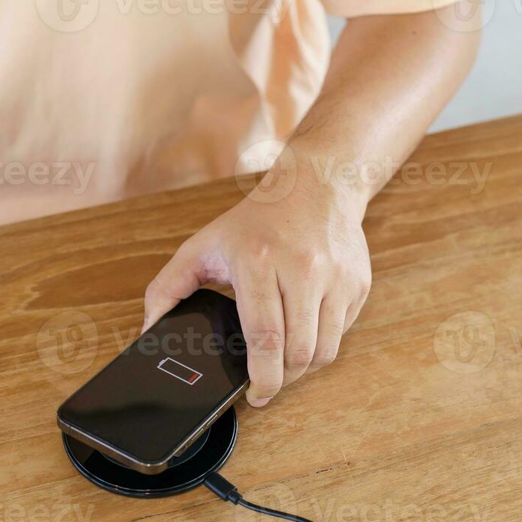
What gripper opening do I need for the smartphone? ~2.6 in
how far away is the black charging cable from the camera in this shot ~29.0 in
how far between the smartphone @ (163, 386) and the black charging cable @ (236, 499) ~3.3 in
